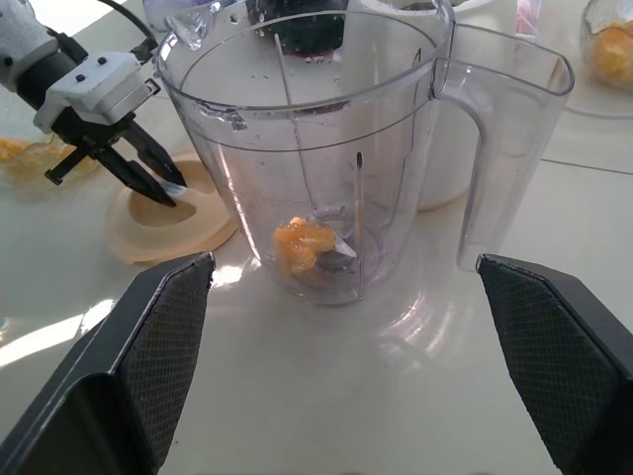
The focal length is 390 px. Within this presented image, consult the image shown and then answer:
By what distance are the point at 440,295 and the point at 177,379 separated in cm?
24.0

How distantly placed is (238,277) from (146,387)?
254 mm

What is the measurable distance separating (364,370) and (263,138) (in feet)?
0.584

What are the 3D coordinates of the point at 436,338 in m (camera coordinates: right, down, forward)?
(0.084, 0.070, 0.263)

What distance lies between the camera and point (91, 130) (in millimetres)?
291

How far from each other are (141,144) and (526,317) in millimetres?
334

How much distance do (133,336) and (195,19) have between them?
187 mm

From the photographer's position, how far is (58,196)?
402 mm

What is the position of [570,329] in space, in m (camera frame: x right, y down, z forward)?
(0.043, 0.016, 0.065)

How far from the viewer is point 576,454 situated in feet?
0.211

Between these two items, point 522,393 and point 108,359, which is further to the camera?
point 522,393

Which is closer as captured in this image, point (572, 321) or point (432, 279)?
point (572, 321)

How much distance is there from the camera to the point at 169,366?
0.070 metres

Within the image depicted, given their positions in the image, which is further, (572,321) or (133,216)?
(133,216)

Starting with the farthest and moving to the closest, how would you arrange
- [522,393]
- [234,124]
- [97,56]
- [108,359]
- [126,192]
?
1. [126,192]
2. [97,56]
3. [234,124]
4. [522,393]
5. [108,359]

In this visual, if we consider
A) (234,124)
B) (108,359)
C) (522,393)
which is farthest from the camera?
(234,124)

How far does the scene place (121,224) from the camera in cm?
33.8

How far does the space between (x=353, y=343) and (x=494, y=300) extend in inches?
7.26

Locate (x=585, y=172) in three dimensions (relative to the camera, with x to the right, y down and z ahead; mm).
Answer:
(234, -54, 331)

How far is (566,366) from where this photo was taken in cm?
6.6

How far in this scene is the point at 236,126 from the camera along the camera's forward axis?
0.135 meters

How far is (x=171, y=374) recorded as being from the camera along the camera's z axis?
7.0 cm

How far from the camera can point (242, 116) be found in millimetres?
129
